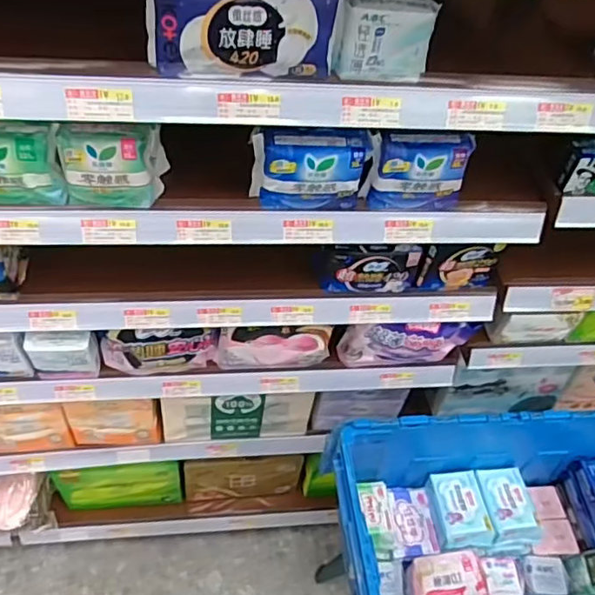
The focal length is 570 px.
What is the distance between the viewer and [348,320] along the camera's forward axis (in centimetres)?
87.2

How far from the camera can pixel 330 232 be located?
2.372 feet

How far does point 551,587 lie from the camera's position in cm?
101.9

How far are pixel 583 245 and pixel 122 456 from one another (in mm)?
904

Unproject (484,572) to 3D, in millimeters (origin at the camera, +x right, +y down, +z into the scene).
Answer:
(319, 468, 1009)

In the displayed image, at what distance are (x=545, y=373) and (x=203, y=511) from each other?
85.4 centimetres

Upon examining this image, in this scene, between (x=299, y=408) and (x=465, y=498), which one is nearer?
(x=465, y=498)

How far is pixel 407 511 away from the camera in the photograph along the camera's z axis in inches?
41.20

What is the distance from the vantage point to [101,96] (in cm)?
54.7

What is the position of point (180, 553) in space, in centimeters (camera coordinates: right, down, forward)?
(-30.1, 65.5, 149.0)

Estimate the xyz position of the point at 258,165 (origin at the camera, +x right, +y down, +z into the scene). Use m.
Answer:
(-0.046, -0.156, 0.670)

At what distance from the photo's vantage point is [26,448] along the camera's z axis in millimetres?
1079

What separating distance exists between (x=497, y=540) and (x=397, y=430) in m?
0.267

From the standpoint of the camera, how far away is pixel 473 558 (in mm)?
996

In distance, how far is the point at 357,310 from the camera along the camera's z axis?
0.865 m

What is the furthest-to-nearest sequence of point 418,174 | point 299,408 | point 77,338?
point 299,408 → point 77,338 → point 418,174

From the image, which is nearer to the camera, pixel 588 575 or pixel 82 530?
pixel 588 575

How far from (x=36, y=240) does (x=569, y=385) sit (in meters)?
1.039

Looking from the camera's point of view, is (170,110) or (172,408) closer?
(170,110)

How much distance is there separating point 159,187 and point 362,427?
49.7 centimetres

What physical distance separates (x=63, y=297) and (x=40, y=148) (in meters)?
0.264

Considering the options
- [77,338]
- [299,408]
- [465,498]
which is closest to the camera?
[77,338]

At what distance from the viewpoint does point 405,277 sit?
0.841 metres
